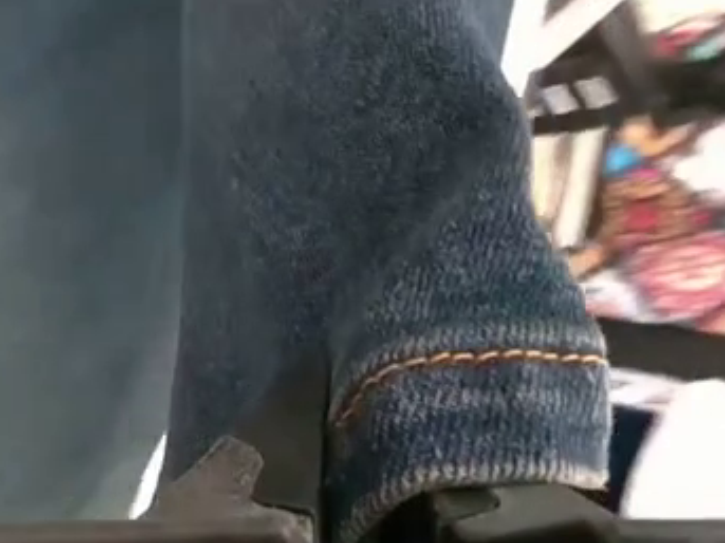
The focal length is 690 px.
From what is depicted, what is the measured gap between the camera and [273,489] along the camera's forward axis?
0.063 metres

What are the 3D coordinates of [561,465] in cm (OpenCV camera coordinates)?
(2.2, 2.1, 7.9)

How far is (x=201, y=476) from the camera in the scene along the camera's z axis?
0.065m

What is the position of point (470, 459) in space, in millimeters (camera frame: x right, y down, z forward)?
(11, 19, 71)

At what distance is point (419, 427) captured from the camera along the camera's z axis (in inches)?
3.05

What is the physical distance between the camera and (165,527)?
0.035 meters

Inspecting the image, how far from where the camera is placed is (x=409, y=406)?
8.2cm

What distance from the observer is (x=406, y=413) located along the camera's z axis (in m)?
0.081

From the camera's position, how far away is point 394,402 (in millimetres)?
83

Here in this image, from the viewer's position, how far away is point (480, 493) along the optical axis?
0.065 m

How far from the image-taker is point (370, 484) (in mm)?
78

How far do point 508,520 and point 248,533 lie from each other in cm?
3.0

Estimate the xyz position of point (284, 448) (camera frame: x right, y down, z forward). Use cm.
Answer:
(-0.8, 1.8, 7.1)
